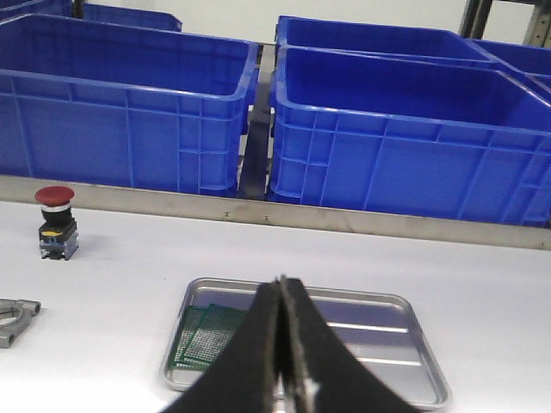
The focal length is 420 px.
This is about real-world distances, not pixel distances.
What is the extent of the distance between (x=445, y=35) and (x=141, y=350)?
1.040 meters

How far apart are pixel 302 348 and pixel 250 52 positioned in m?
0.720

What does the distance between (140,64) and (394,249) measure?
57.6 cm

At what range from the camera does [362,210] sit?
617 millimetres

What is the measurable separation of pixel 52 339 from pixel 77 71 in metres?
0.602

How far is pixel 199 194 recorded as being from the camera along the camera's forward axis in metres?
0.606

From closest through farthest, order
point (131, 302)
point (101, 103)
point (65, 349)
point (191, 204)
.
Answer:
1. point (65, 349)
2. point (131, 302)
3. point (101, 103)
4. point (191, 204)

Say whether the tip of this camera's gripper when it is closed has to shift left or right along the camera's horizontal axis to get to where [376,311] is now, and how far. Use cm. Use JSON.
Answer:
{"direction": "right", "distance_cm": 10.8}

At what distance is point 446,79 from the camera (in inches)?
32.35

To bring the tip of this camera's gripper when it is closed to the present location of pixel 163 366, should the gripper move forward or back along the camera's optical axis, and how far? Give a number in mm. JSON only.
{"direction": "forward", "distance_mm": 238}

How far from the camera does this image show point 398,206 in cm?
60.9

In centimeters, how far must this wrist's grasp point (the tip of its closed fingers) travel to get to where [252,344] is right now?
3.6

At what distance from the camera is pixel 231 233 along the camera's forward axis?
579 millimetres

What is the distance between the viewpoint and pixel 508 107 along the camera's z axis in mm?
750

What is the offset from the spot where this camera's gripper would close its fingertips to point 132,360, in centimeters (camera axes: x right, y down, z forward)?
(-12.2, 10.7, 24.6)

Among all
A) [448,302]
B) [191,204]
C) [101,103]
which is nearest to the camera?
[448,302]

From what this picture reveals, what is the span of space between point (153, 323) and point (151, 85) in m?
0.557

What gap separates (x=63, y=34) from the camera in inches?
31.01

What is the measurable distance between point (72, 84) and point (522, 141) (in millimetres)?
567

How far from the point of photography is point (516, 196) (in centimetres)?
58.9

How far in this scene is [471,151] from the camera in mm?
553

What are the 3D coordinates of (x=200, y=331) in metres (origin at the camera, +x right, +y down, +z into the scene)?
(-0.068, 0.126, 0.397)

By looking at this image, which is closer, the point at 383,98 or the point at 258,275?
the point at 258,275

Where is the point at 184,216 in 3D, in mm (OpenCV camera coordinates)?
(-127, 28, 610)

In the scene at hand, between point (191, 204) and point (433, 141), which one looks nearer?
point (433, 141)

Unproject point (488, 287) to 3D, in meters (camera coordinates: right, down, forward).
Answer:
(0.263, 0.111, 0.522)

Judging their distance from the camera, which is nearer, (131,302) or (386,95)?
(131,302)
